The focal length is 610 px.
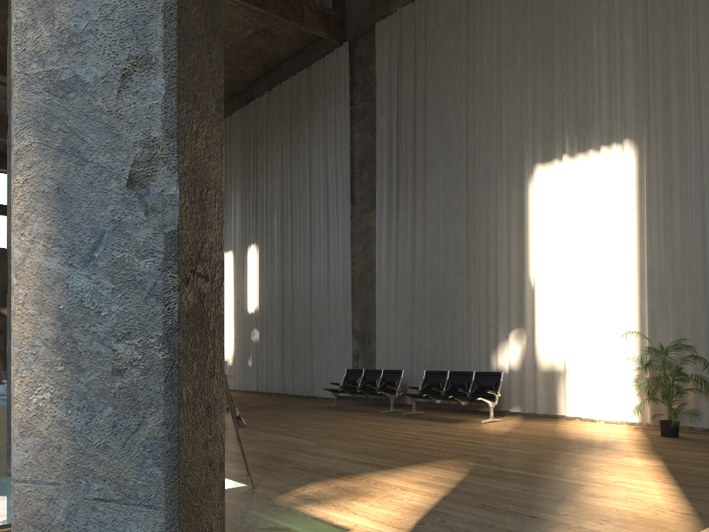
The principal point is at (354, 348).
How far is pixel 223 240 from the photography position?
1.41 m

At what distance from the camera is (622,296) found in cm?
949

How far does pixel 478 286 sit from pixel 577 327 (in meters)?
2.17

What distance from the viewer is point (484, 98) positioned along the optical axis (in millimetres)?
11545

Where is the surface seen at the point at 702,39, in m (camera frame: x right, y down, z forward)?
(4.93, -4.37, 8.62)

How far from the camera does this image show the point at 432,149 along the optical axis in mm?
12546

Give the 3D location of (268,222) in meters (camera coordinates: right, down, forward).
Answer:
(-2.47, -3.59, 17.42)

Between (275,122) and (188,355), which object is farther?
(275,122)

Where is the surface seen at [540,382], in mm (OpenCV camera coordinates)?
(3216, 595, 10527)

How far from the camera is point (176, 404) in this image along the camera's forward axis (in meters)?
1.12

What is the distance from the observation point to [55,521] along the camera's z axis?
1.12 metres

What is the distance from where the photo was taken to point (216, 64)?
1365 millimetres

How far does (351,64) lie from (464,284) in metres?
6.78

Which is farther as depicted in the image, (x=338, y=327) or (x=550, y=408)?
(x=338, y=327)

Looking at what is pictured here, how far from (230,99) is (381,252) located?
931cm

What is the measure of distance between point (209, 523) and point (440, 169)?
12.0m

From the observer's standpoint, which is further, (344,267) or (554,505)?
(344,267)

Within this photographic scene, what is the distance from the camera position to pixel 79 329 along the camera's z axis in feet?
3.68

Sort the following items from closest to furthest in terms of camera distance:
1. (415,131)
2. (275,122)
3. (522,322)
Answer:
(522,322) → (415,131) → (275,122)

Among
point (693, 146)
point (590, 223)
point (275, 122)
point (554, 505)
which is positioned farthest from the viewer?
point (275, 122)

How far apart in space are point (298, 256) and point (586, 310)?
8424 mm

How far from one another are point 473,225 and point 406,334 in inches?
109

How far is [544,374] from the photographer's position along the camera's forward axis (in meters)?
10.5
